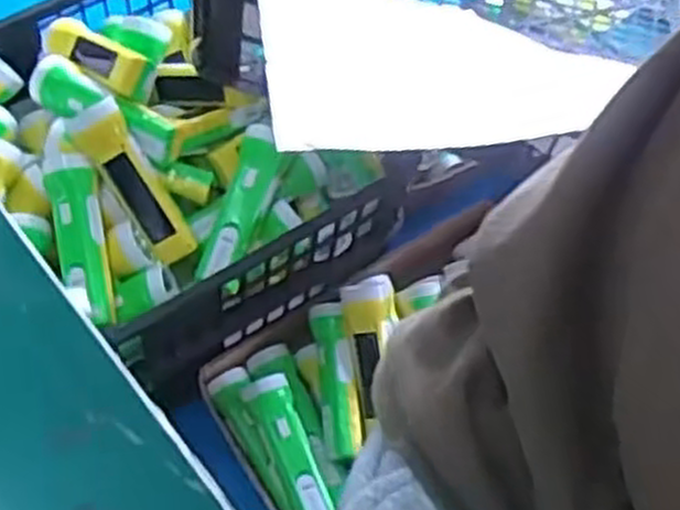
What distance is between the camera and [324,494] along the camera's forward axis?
2.952 feet

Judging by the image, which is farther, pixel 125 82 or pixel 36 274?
pixel 125 82

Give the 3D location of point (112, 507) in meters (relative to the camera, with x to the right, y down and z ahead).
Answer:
(-0.064, 0.071, 0.244)

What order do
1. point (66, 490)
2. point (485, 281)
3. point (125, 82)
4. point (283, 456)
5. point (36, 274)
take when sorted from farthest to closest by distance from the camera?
1. point (283, 456)
2. point (125, 82)
3. point (485, 281)
4. point (36, 274)
5. point (66, 490)

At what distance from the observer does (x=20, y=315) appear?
27.0 centimetres

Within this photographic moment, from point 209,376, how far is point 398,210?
10.73 inches

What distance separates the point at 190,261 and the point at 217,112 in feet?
0.52

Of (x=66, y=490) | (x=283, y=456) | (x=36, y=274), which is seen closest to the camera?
(x=66, y=490)

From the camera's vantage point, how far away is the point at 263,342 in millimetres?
979

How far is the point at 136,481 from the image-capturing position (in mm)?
248

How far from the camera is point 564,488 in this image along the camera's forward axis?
11.32 inches

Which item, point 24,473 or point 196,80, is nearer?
point 24,473

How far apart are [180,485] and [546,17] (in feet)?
2.75

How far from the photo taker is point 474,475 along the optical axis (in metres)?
0.32

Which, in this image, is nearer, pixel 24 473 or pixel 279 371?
pixel 24 473

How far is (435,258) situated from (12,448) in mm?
832

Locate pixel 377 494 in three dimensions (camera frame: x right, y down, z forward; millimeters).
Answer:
(13, 83, 309)

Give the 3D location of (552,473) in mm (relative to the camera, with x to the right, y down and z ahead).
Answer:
(68, 70, 291)

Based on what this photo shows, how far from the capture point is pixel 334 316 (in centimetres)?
94.9

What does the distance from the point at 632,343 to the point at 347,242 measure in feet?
2.20

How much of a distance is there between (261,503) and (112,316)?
10.17 inches

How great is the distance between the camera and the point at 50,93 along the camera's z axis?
34.46 inches

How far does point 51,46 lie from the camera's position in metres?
0.91
